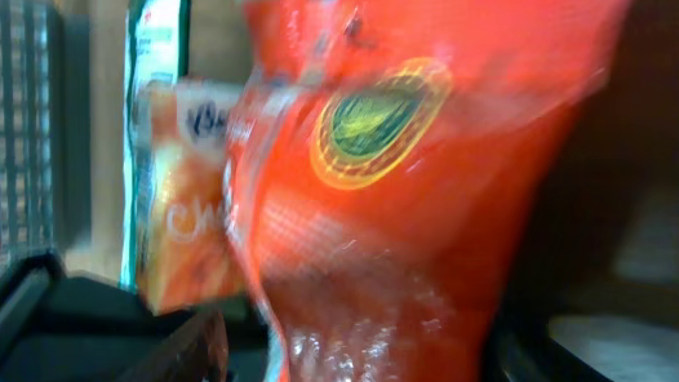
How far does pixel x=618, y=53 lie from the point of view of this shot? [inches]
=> 2.9 inches.
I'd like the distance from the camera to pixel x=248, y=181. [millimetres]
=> 105 millimetres.
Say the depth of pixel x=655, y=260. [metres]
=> 0.072 metres.
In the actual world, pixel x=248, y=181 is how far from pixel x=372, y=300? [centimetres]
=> 4.6 centimetres.
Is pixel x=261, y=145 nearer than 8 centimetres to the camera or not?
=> No.
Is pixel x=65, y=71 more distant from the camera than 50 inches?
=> No.
